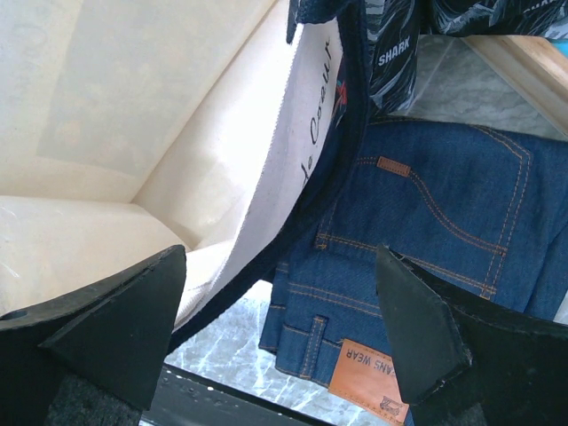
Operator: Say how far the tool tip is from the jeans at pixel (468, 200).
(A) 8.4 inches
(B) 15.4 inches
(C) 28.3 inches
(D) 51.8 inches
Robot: A
